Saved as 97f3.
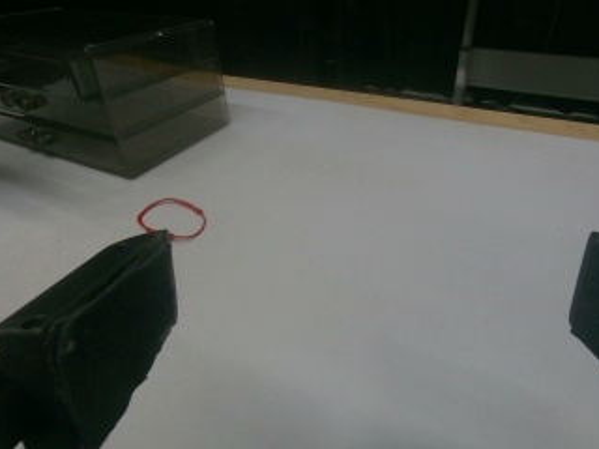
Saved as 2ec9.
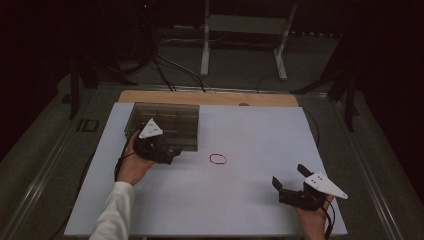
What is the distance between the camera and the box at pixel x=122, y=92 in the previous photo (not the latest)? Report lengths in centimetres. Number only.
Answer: 32.6
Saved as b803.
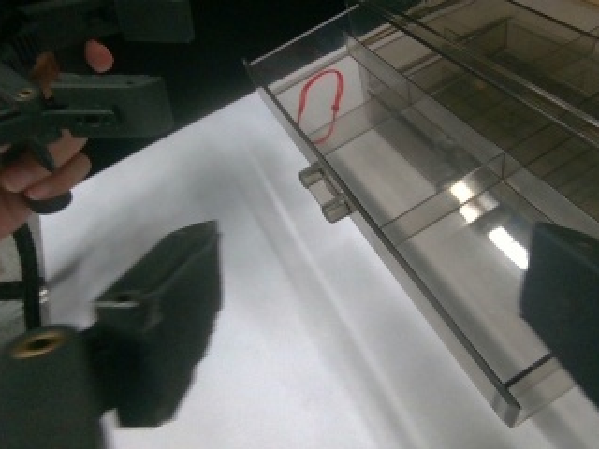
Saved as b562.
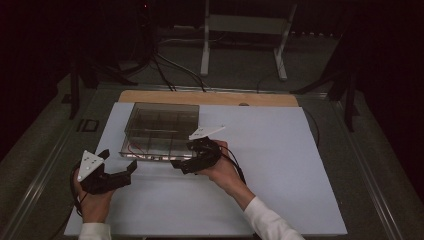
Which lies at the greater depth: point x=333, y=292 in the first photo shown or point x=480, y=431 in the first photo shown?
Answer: point x=333, y=292 in the first photo shown
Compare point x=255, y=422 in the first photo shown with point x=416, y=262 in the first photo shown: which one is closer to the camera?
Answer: point x=255, y=422 in the first photo shown
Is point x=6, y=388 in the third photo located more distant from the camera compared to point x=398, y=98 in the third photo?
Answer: no
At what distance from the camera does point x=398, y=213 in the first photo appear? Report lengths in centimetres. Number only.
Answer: 28.7
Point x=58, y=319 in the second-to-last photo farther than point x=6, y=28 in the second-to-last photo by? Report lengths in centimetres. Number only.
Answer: 9.9
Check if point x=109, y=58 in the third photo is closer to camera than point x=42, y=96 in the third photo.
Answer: no
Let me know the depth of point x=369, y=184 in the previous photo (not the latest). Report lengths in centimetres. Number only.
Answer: 28.8
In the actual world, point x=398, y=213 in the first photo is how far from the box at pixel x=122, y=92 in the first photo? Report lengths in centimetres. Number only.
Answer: 23.1
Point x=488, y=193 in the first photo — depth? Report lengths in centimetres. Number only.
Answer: 30.0
